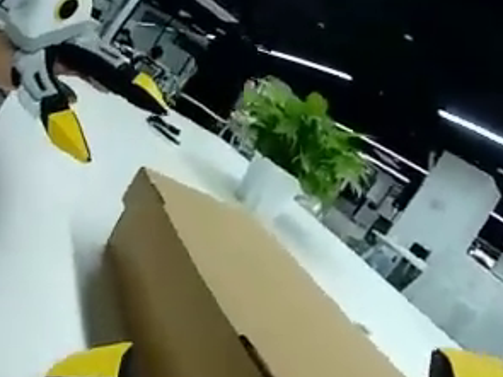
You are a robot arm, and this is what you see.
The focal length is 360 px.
For a two-finger grasp, how wide is the green plant at (295,132)? Report lengths in cm. Roughly is fine. Say it as you would aloud.
Answer:
Eighteen centimetres.
Estimate depth: the green plant at (295,132). Report lengths in cm. Roughly is fine. Say it as you would aloud.
Answer:
Eighty-five centimetres.
